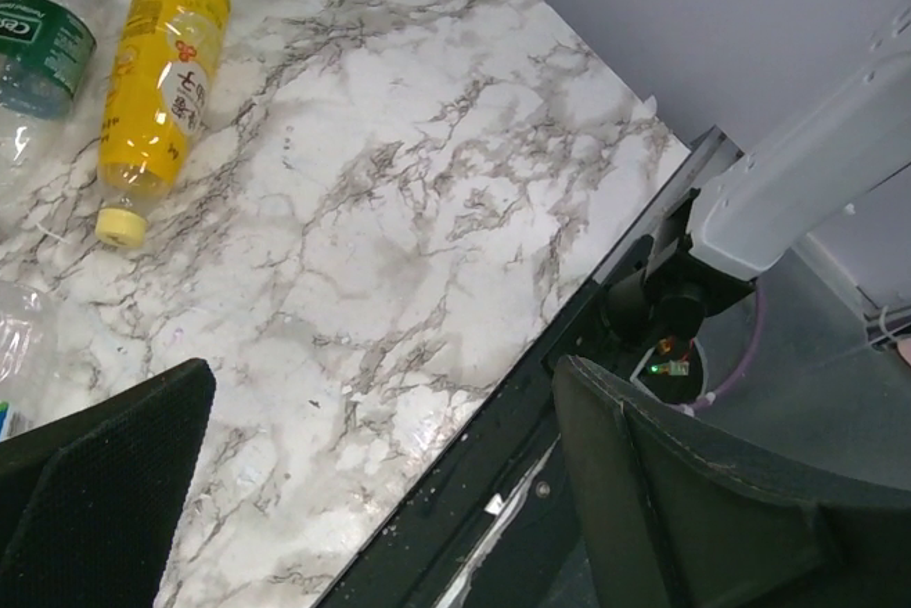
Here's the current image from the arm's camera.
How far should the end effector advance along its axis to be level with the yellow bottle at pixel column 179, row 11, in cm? 34.7 cm
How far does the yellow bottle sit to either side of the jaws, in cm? Left: 15.4 cm
